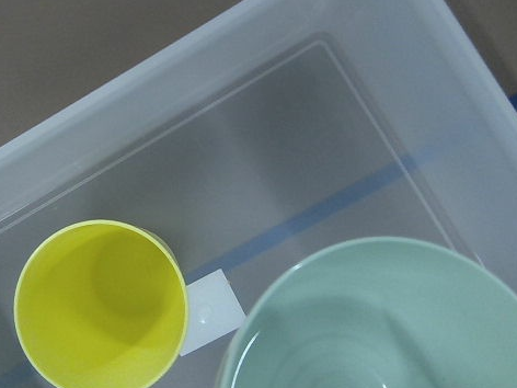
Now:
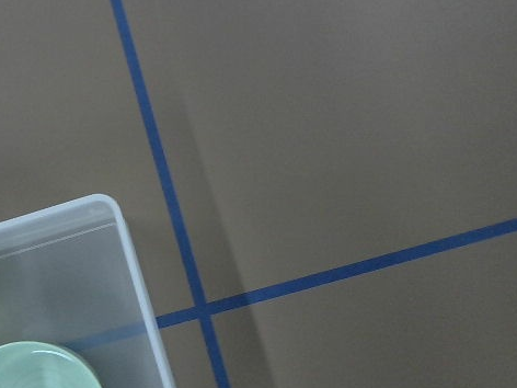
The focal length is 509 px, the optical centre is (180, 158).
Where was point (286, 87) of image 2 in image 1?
out of view
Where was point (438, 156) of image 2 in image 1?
out of view
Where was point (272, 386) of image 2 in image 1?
out of view
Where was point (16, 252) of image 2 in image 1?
[200, 113]
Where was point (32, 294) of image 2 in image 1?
[237, 161]
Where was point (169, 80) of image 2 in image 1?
out of view
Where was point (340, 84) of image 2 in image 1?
out of view
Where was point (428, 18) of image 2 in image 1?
out of view
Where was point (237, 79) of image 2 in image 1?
out of view
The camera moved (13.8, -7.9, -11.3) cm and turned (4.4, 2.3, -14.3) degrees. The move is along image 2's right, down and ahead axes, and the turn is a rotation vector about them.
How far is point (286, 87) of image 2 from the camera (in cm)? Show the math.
Match in image 1: out of view, so can't triangulate
Estimated depth ≈ 44.2 cm
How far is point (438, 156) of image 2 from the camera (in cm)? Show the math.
Match in image 1: out of view, so can't triangulate
Estimated depth ≈ 43.3 cm
